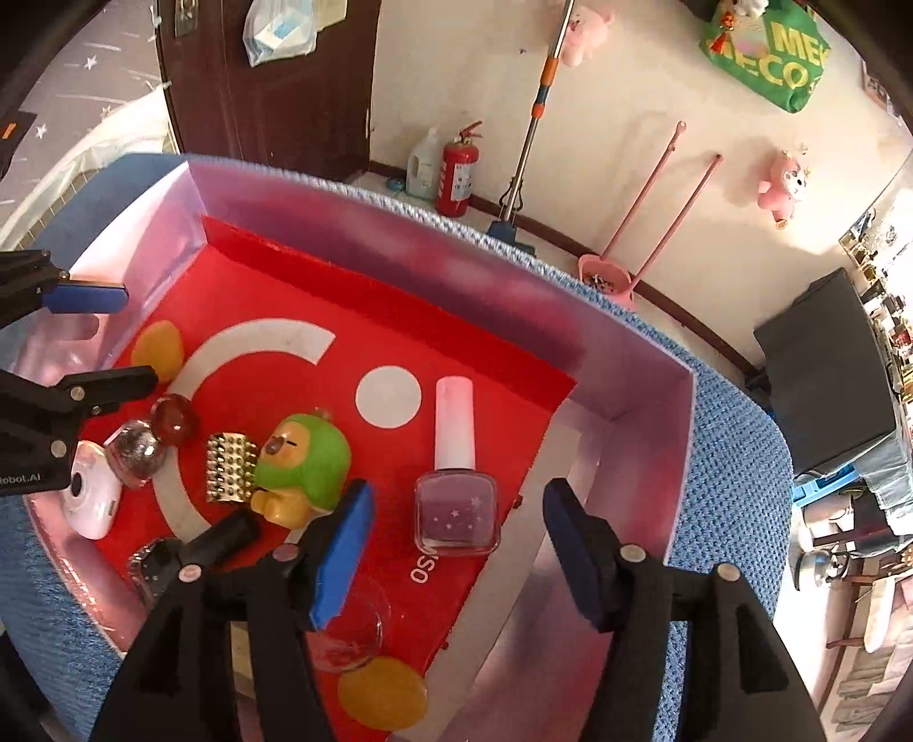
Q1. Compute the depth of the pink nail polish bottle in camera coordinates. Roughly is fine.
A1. 0.14 meters

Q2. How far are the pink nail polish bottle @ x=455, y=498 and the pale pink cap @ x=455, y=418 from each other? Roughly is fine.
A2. 0.04 meters

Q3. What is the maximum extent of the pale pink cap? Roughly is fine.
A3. 0.04 meters

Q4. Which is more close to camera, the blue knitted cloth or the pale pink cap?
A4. the pale pink cap

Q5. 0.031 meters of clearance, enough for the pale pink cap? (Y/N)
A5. Y

